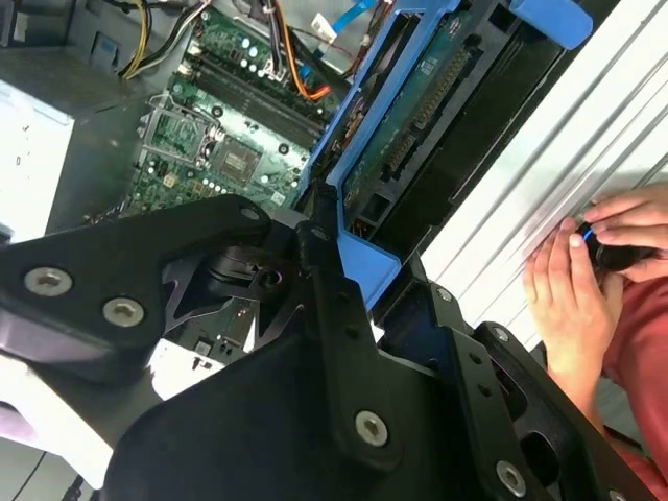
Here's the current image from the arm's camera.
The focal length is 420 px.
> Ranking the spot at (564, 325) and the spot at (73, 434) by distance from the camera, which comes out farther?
the spot at (564, 325)
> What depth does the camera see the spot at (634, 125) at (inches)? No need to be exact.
17 inches
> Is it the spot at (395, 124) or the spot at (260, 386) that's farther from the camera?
the spot at (395, 124)
